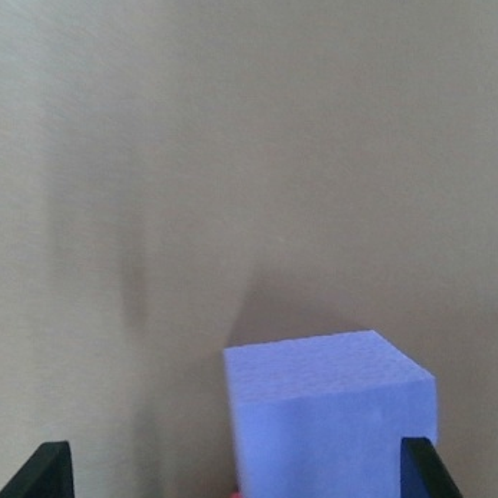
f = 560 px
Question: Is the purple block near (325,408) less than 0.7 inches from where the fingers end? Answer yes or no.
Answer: No

